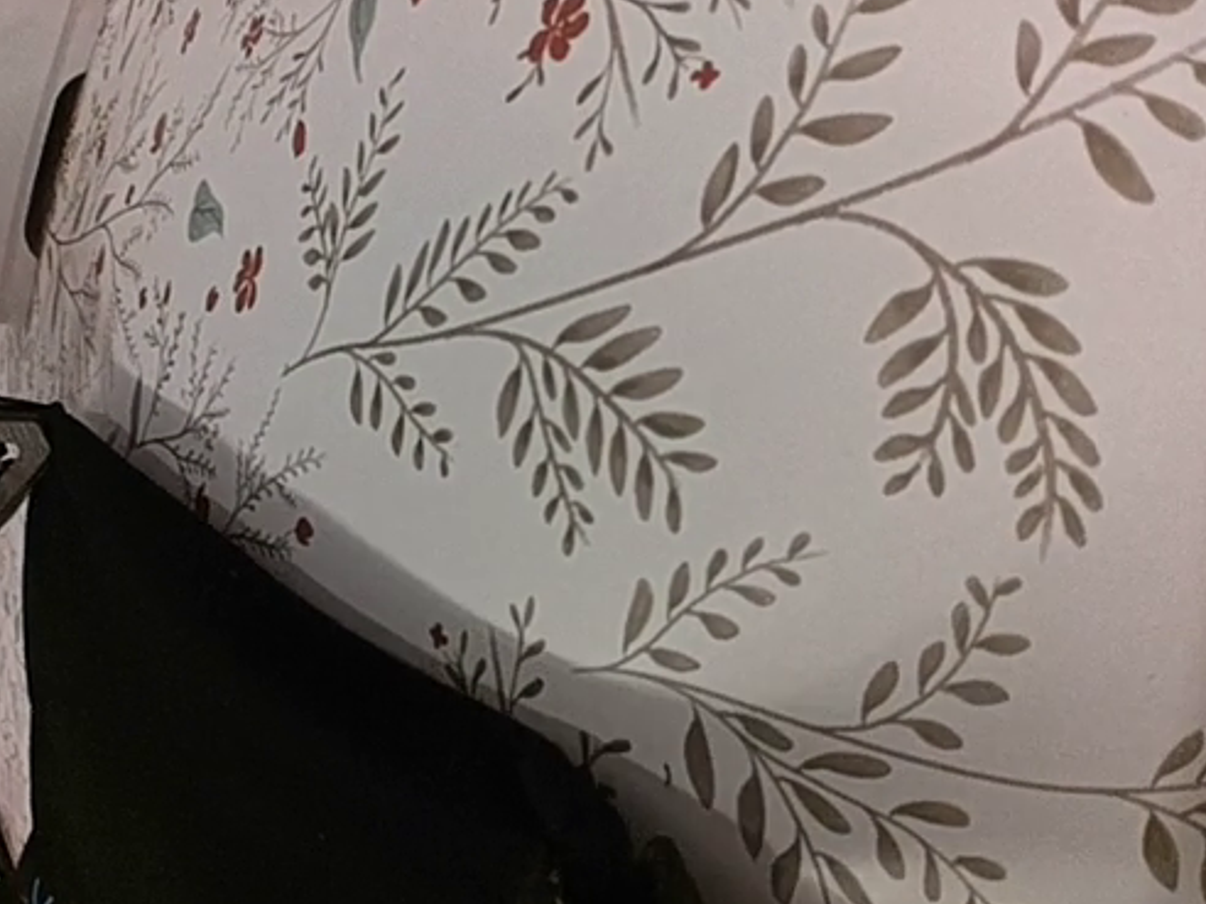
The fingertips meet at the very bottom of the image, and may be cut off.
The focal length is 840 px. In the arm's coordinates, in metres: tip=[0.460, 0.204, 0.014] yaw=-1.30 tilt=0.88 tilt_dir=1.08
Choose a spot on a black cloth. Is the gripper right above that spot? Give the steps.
Black cloth: at (290, 836)
Spot straight below the gripper: (604, 868)
Offset right in the picture ≈ -0.078 m
Offset up in the picture ≈ -0.016 m (as if seen from straight overhead; perspective puts the point's pixel above the landing spot)
Picture right, in the arm's axes = (cos(yaw), sin(yaw)) = (cos(-1.30), sin(-1.30)) = (0.267, -0.964)
Picture up, in the arm's axes = (-sin(yaw), cos(yaw)) = (0.964, 0.267)
Move = offset right × picture right + offset up × picture up = -0.078 × (0.267, -0.964) + (-0.016) × (0.964, 0.267) = (-0.036, 0.071) m
New position = tip + move = (0.460, 0.204) + (-0.036, 0.071) = (0.424, 0.275) m
Length of the move = √((-0.036)² + 0.071²) = 0.080 m
Lined up (within 0.02 m)? 0.080 ≥ 0.02, so no
